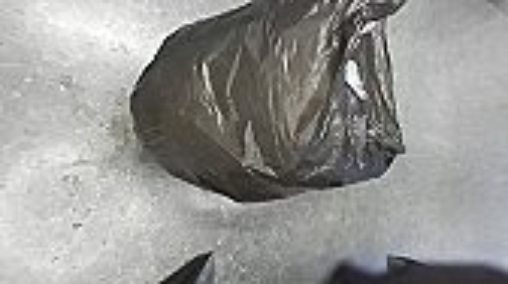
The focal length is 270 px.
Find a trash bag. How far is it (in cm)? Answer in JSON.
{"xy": [264, 104], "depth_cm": 25.8}
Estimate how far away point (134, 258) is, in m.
0.41
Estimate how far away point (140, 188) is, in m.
0.42
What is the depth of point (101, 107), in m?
0.41
